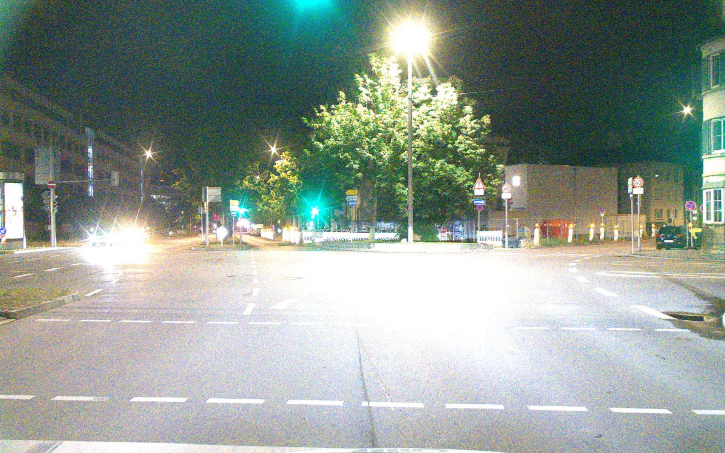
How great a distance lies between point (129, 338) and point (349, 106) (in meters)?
34.7

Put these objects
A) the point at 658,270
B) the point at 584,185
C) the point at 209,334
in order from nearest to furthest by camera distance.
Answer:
the point at 209,334, the point at 658,270, the point at 584,185

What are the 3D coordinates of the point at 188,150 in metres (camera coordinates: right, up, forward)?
(-16.82, 6.47, 57.18)

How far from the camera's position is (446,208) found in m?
46.1

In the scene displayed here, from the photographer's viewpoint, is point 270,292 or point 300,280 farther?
point 300,280

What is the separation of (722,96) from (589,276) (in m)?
17.0

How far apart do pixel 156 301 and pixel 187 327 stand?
3.41m

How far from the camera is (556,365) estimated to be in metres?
6.86

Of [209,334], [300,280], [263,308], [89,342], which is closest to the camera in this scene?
[89,342]

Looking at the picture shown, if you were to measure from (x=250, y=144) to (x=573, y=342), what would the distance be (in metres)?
53.4

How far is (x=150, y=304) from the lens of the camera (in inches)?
473

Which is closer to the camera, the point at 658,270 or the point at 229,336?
the point at 229,336

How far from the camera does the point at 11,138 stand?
74.3 m

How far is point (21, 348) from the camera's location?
7660mm

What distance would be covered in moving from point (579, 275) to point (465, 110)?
27.2 meters

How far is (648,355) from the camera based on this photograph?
24.2 ft

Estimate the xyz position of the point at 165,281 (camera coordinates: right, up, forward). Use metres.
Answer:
(-5.76, -1.58, 17.31)

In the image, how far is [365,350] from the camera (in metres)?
7.65

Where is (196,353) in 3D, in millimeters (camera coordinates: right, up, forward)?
(-2077, -1509, 7388)

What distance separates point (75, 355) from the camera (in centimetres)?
728

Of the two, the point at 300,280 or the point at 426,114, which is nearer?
the point at 300,280

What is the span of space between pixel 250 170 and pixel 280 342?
51526 mm

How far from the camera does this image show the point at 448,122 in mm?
44129
